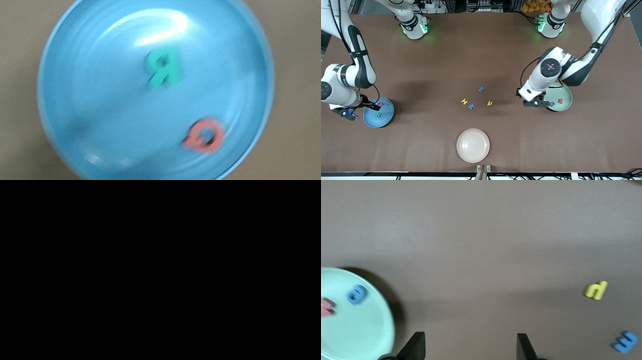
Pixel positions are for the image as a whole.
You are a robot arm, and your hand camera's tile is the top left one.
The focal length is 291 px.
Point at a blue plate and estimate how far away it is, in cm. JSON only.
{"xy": [85, 45], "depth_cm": 24.4}
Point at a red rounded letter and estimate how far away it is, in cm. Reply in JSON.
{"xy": [204, 135], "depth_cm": 27.4}
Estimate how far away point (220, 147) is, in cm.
27.5
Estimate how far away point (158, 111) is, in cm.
26.6
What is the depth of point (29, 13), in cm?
24.2
